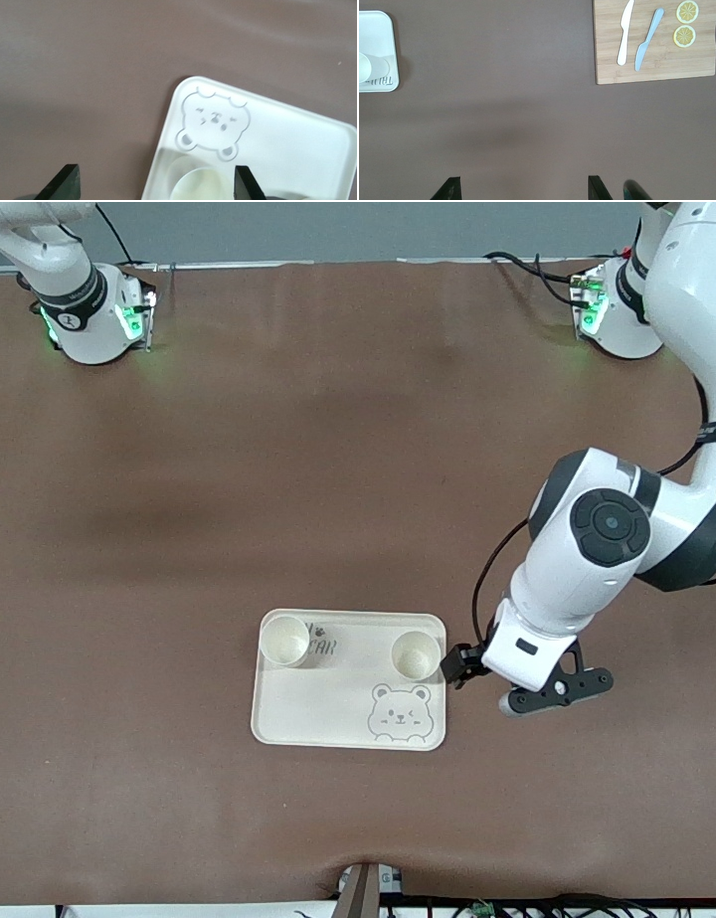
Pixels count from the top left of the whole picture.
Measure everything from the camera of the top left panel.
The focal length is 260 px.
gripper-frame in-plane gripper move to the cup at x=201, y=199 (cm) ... 4.8 right / 11.5 down
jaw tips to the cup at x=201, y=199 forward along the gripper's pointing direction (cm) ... 17.9
